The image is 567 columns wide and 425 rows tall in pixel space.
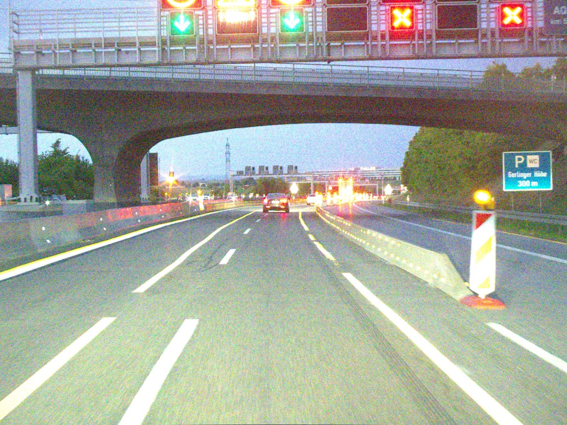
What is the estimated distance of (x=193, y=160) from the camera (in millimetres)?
40163

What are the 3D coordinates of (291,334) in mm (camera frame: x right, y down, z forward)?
(84, 1334, 13345)

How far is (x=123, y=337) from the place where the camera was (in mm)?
12792

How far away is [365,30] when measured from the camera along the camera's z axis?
3979 centimetres

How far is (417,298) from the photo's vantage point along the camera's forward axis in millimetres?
17840

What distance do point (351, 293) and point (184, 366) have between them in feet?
26.7

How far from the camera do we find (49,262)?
83.9 feet

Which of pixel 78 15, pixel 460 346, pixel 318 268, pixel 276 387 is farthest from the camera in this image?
pixel 78 15

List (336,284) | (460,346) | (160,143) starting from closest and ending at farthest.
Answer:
(460,346)
(336,284)
(160,143)

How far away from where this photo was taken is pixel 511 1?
39.6 meters

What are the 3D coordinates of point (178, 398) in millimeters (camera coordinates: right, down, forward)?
(-788, 1388, 9096)

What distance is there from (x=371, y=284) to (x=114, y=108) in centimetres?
4798

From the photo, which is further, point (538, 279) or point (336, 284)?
point (538, 279)

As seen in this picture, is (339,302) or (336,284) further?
(336,284)

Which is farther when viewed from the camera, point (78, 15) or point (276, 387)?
point (78, 15)

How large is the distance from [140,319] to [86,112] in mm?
52499

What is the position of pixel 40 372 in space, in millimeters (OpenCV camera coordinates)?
(-2078, 1360, 10379)

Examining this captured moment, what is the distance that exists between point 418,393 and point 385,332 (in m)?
4.13

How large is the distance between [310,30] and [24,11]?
9462mm

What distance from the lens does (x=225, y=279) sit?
21.4m

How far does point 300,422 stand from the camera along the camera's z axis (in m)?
8.14

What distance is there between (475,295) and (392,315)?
1672 mm

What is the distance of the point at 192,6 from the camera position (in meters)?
39.7
